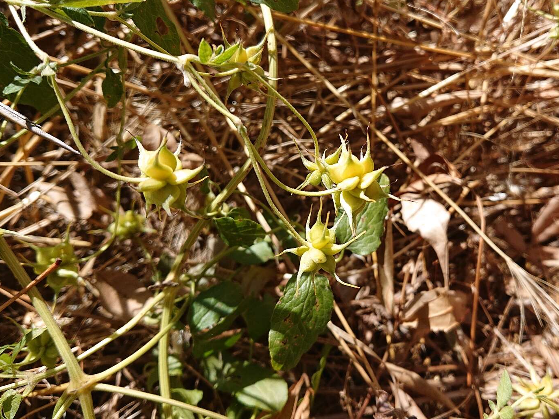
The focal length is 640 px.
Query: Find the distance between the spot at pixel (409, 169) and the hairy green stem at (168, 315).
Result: 4.9 inches.
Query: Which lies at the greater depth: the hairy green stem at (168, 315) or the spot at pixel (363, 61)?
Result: The spot at pixel (363, 61).
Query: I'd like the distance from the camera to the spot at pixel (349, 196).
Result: 6.2 inches.
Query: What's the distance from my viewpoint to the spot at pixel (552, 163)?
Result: 12.3 inches.
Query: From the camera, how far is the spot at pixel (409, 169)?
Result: 11.2 inches.
